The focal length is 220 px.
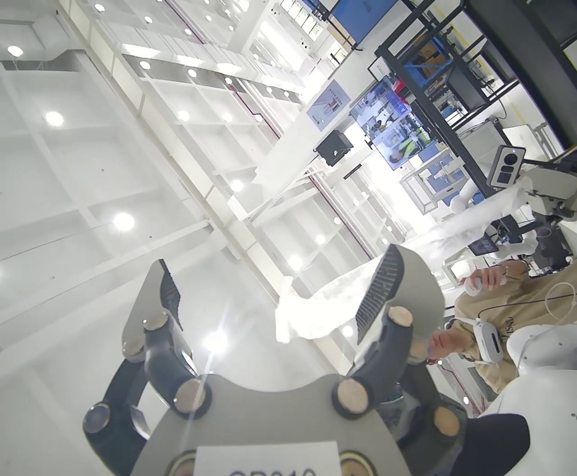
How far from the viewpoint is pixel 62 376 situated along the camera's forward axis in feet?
6.628

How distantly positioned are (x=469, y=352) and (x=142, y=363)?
1.337m

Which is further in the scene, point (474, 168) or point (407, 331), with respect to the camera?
point (474, 168)

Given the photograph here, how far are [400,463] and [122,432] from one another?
77 mm

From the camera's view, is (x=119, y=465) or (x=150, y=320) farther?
(x=150, y=320)

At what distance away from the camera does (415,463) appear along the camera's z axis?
0.058m

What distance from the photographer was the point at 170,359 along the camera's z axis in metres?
0.069

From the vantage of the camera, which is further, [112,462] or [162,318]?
[162,318]

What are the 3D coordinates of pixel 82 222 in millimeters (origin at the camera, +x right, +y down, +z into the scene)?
(-2358, -198, 2452)

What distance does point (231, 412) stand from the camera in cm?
5.6

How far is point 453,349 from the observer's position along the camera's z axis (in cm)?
94.4

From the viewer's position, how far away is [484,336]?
82.4 centimetres

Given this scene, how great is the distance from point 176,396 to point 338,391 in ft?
0.144

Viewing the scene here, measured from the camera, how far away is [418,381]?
0.241 feet

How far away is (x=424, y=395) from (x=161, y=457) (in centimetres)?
8.0

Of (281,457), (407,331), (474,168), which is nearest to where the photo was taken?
(281,457)

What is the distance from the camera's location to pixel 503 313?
0.814 meters

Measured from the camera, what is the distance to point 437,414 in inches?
2.54

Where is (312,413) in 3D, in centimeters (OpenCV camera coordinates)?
(0.8, 4.6, 5.6)

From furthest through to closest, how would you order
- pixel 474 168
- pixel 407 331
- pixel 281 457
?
pixel 474 168
pixel 407 331
pixel 281 457

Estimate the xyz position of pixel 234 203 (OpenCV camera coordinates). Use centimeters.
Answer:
(-73.8, -52.5, 327.9)

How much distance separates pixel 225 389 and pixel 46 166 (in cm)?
368.9
